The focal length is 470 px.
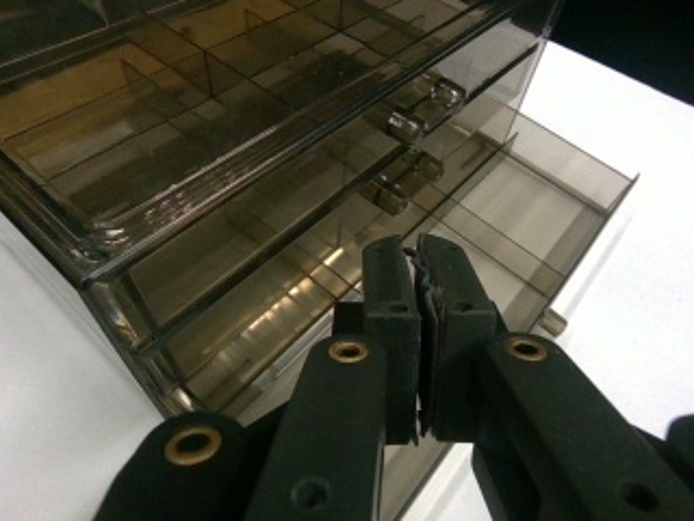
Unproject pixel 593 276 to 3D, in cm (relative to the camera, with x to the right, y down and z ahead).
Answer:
(12.3, 0.8, 23.0)

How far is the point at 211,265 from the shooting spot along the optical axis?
121 mm

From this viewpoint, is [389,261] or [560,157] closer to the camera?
[389,261]

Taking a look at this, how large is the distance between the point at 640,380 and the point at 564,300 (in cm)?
4.6

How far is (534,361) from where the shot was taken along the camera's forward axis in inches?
2.73

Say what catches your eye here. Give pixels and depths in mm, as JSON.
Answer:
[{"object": "open drawer", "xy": [556, 205], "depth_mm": 255}]

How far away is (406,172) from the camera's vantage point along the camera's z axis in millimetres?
184

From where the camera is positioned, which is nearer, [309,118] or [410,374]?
[410,374]

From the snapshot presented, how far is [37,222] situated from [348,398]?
2.98 inches

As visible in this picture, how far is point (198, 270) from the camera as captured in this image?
4.62 inches

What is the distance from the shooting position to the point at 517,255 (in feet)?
0.758

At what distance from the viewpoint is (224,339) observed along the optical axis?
5.96 inches

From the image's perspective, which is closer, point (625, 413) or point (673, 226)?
point (625, 413)

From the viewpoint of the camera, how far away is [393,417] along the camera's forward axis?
3.17 inches

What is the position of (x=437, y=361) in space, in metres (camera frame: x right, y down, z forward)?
(0.015, 0.017, 0.080)

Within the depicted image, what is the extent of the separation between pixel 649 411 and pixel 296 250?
0.163m

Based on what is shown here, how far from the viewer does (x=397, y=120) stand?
0.151m

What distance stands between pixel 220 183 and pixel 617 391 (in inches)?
7.24
